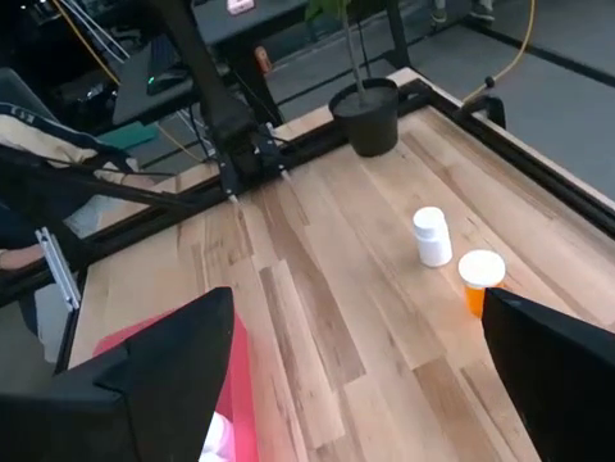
For the white cap seen at column 481, row 267 to end up horizontally centred in the image, which way sideways does it need to move?
Answer: left
Is the white cap seen at column 481, row 267 thinner than 0.7 in across?
Answer: no
